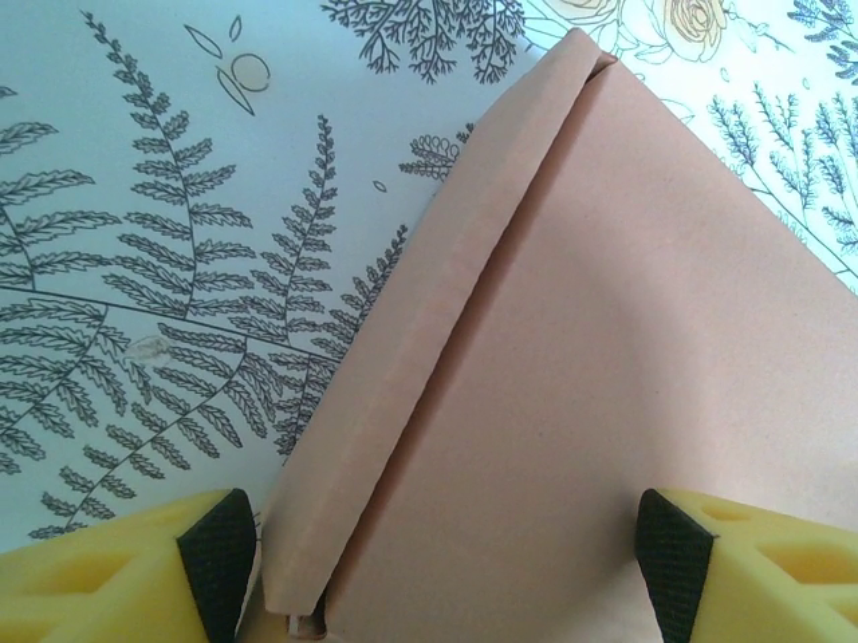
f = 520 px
Operator: Is the box @ (590,348) at a distance of less than 0.09 m from the tips of the gripper fingers? Yes or no?
Robot: yes
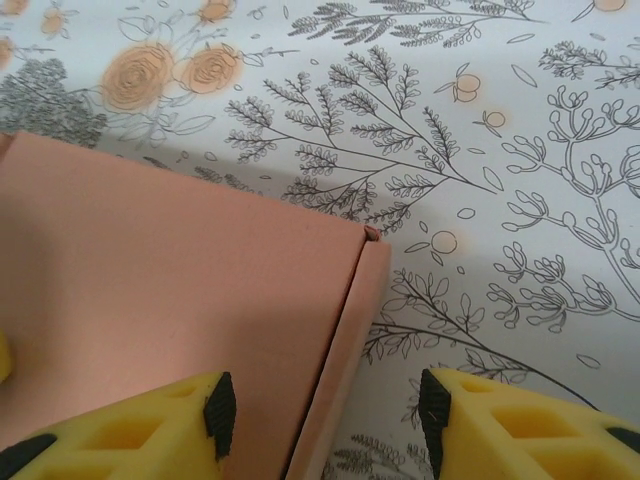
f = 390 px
Operator: Is the paper box @ (170,290) at a distance of less than 0.023 m from the tips of the gripper fingers? Yes or no?
Robot: no
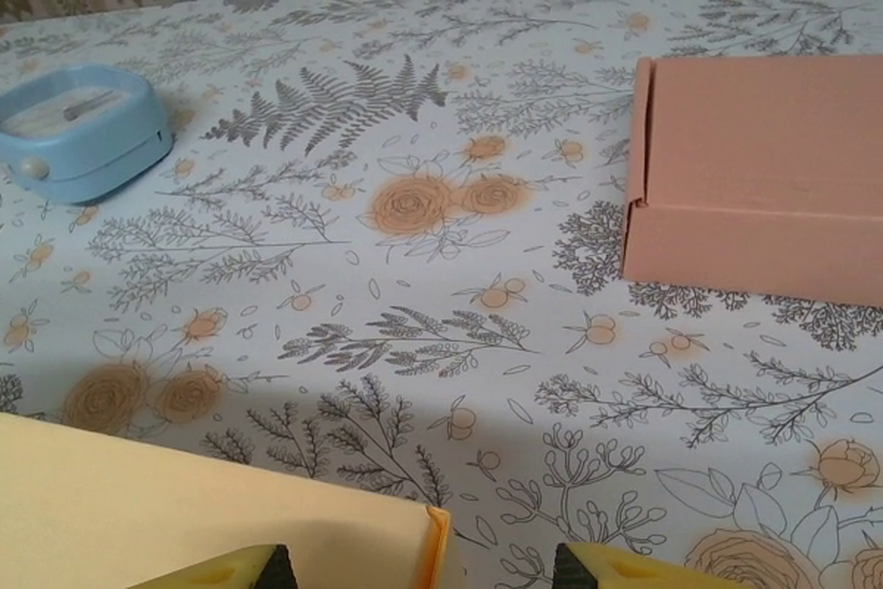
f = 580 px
Operator: Is the paper box @ (164,516) at a distance of less than 0.07 m from the tips of the gripper fingers? Yes or no?
Robot: yes
